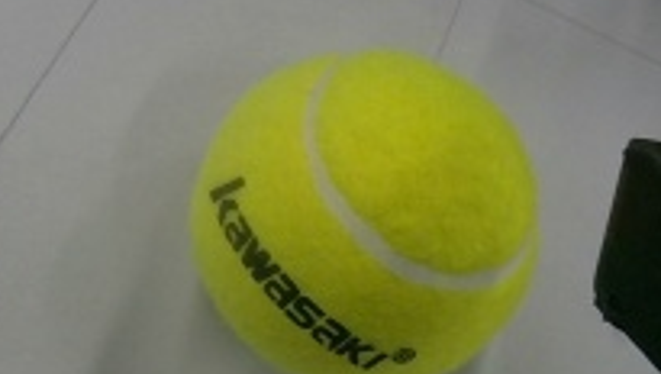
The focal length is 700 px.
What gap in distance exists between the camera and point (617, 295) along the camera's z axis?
0.305 feet

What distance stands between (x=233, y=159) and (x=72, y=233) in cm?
5.9

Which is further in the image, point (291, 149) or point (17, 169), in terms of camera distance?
point (17, 169)

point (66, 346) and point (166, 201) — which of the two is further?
point (166, 201)

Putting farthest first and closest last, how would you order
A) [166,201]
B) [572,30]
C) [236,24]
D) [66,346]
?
[572,30] > [236,24] > [166,201] > [66,346]

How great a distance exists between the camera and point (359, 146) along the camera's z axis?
117mm

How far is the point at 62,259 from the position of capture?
0.16 metres

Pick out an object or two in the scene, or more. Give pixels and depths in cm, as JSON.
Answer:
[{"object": "yellow felt tennis ball", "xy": [365, 220], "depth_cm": 11.3}]

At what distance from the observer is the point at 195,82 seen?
187 mm

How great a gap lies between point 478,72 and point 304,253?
120 millimetres

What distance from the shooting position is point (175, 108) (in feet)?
0.60

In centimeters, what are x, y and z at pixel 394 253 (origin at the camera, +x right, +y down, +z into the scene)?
(1.0, 1.1, 11.3)

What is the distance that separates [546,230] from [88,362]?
0.413 ft

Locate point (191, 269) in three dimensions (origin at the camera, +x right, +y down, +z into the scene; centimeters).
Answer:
(-3.4, 2.0, 16.6)

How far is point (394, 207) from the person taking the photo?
0.11m

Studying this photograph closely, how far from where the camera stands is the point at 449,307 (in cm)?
11.8

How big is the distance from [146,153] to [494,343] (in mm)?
101

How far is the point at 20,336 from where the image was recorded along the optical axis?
14.8cm
